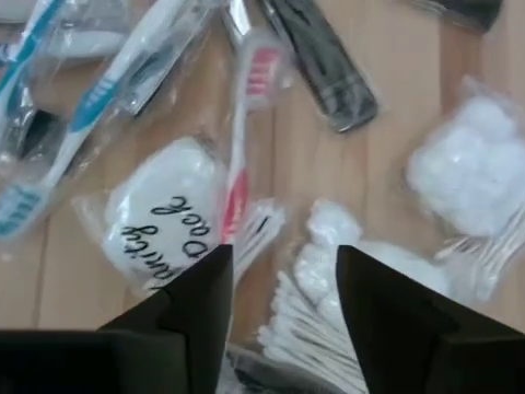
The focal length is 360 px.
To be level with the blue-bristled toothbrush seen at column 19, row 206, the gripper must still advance 2.8 inches.
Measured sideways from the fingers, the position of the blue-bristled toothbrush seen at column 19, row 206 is 5.1 inches to the left.
